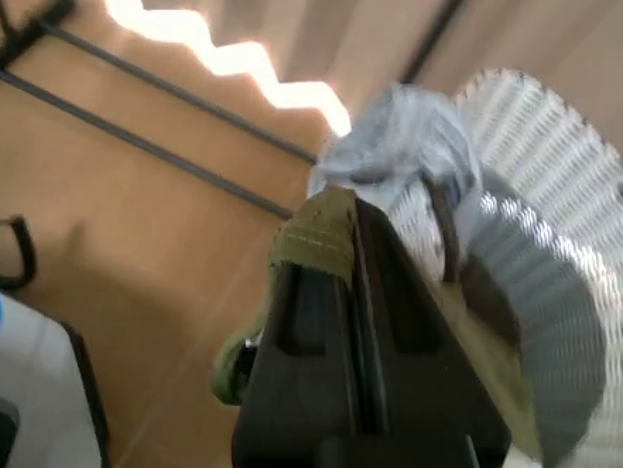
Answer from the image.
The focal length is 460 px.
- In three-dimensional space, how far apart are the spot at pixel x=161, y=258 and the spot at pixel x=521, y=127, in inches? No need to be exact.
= 24
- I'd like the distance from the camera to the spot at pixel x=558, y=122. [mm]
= 611
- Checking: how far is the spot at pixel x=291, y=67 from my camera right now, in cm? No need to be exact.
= 102
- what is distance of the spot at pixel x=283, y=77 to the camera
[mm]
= 1013
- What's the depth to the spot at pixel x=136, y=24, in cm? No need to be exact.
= 97
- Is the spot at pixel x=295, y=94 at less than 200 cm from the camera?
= Yes.
